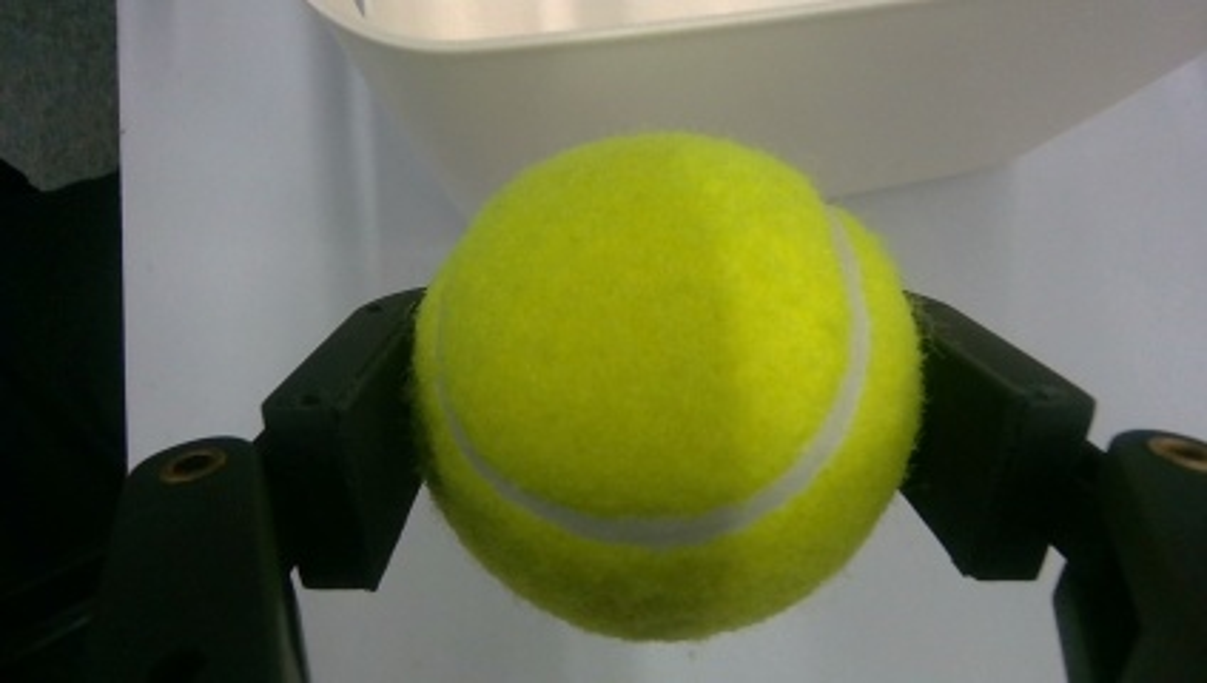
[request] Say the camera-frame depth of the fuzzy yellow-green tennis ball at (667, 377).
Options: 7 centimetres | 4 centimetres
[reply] 7 centimetres
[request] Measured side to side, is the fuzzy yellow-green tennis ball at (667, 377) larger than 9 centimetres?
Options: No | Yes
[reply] No
